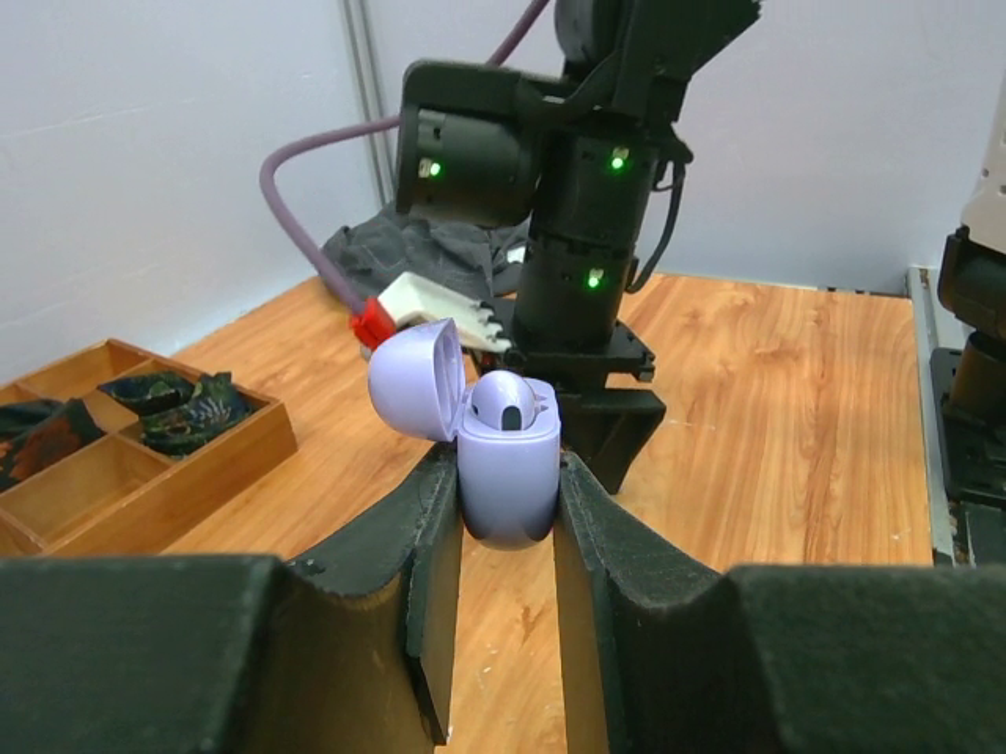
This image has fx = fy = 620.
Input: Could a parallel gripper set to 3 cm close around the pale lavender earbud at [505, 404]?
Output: Yes
